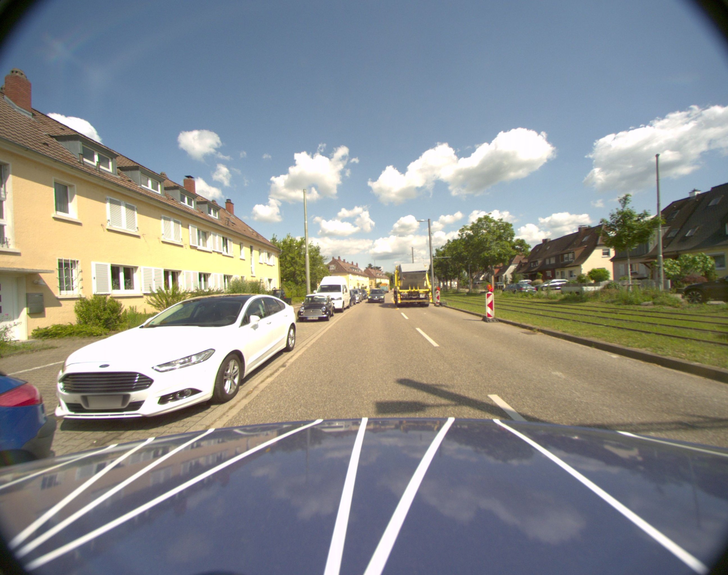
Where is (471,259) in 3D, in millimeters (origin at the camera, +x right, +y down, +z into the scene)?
(18900, -5494, 45560)

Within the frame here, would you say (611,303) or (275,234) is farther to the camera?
(275,234)

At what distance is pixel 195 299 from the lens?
14472 mm

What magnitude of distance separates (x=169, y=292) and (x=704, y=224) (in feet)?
140

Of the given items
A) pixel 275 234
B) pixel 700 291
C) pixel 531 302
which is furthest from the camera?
pixel 275 234

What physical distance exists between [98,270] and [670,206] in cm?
4924

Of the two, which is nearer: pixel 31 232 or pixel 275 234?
pixel 31 232

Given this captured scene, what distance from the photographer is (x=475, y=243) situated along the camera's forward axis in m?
34.4

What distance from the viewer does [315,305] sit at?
12.5 m

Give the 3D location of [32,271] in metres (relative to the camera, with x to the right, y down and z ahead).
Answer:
(-11.14, -0.63, 8.56)

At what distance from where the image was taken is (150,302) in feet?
42.3

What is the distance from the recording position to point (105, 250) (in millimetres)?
10873

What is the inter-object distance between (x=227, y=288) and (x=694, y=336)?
68.1 ft

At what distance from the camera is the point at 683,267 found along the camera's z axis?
20220 millimetres

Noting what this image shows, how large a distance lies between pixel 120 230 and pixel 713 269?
42.3m

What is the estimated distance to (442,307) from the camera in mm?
19033

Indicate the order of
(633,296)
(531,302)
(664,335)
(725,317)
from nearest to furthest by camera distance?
(664,335), (725,317), (633,296), (531,302)

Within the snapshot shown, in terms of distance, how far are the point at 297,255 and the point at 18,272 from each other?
2695 cm

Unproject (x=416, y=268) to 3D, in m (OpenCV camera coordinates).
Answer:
(3.56, -1.49, 17.80)

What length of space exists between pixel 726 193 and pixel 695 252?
693 centimetres

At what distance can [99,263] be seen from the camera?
418 inches

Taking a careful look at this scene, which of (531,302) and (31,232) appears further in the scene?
(531,302)

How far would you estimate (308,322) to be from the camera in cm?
1297
